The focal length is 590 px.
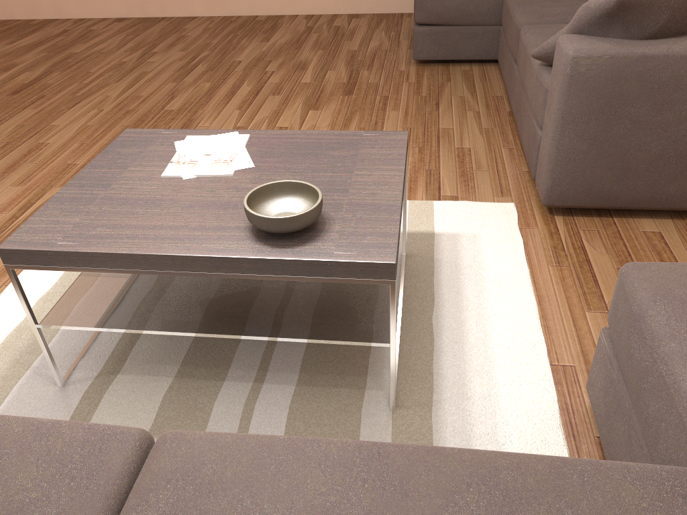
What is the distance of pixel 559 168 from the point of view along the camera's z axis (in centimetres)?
257

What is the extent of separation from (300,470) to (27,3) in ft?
24.0

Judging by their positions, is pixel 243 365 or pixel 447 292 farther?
pixel 447 292

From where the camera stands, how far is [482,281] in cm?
234

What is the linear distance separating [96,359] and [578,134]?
2.07 metres

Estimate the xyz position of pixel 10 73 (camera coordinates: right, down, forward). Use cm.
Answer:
(-280, -155, 500)

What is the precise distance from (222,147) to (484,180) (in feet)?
4.85

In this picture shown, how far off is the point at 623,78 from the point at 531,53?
578mm

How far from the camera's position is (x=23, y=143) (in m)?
3.73

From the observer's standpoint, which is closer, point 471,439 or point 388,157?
point 471,439

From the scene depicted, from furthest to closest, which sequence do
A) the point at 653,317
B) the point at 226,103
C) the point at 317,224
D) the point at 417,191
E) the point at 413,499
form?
the point at 226,103
the point at 417,191
the point at 317,224
the point at 653,317
the point at 413,499

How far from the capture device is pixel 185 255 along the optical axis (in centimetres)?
159

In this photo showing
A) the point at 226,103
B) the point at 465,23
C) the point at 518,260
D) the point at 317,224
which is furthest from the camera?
the point at 465,23

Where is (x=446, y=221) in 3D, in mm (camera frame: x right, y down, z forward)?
(470, -164, 2717)

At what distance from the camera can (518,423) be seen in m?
1.76

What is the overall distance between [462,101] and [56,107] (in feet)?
9.40

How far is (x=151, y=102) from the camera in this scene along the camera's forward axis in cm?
424

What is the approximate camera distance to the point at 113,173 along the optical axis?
202 centimetres

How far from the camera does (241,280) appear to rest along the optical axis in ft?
6.46

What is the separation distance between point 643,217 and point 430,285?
112 centimetres

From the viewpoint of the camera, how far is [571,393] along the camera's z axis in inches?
73.2

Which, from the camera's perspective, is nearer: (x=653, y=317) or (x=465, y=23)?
(x=653, y=317)

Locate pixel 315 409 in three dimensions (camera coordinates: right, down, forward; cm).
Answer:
(-9, 47, 184)
